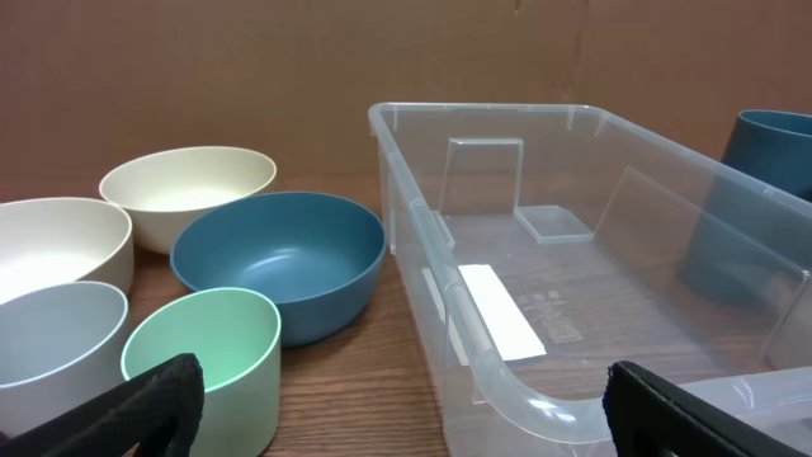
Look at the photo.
Was the camera aimed too far right to have the mint cup centred?
Yes
Starting from the middle of the photo, should the arm slide right or left to touch the mint cup?
Left
